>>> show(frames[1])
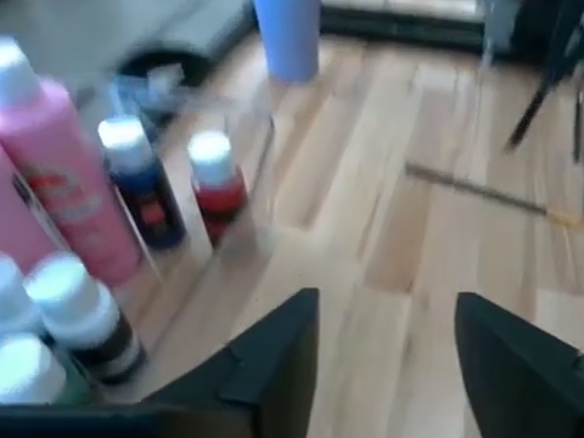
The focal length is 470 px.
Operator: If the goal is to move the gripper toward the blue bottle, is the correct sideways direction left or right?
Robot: left
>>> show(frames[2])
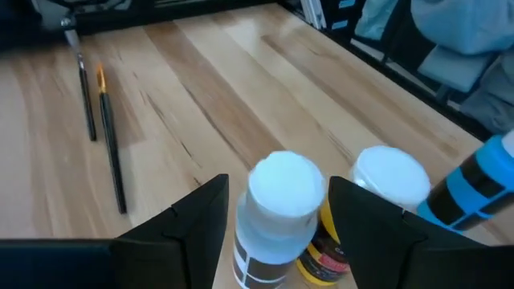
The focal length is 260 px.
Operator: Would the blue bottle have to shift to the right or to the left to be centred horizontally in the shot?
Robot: left
